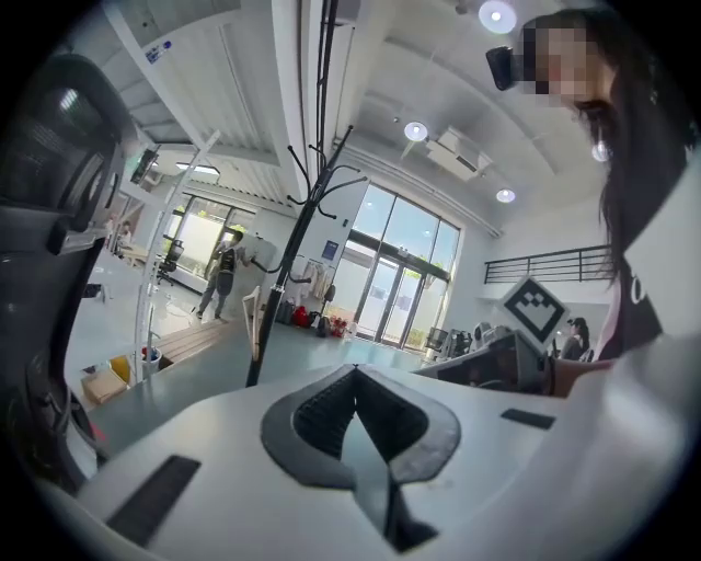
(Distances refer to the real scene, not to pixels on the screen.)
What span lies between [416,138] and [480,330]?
4656mm

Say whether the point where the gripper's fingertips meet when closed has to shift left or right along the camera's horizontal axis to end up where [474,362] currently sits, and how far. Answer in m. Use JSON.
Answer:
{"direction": "right", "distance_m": 0.111}

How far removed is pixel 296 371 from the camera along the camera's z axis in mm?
1728

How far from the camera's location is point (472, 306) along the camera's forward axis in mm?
4825

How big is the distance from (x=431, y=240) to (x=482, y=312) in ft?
10.344

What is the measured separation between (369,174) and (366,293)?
11.194 feet

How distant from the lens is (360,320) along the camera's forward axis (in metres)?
4.407

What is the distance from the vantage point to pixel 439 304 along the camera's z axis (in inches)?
195.22

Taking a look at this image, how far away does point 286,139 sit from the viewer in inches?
56.55

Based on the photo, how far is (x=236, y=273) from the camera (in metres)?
3.232

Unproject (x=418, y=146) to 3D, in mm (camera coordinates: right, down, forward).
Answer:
(1870, -3812, 3722)

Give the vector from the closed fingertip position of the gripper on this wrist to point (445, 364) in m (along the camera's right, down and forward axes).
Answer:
(0.087, 0.032, 0.036)

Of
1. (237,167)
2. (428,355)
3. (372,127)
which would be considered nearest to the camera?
(237,167)

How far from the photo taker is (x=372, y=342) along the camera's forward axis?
440.3 centimetres

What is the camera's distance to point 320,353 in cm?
253.5

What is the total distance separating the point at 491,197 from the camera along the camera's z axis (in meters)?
4.350

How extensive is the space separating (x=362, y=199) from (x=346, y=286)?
2.417 meters

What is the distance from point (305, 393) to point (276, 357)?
2.241 meters

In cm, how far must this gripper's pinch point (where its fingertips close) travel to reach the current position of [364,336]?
456.8

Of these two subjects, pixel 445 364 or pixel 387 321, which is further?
pixel 387 321

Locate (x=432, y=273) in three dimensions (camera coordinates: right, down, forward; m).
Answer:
(2.495, -0.244, 4.902)

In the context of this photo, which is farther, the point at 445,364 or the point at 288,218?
the point at 288,218

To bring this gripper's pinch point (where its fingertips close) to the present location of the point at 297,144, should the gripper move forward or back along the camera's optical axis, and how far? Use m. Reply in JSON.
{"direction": "forward", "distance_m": 1.520}

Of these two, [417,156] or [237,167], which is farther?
[417,156]

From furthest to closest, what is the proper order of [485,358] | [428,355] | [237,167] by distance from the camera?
[428,355], [237,167], [485,358]

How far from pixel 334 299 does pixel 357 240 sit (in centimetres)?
170.2

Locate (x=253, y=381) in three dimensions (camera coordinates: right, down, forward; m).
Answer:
(-0.442, 0.450, 0.607)
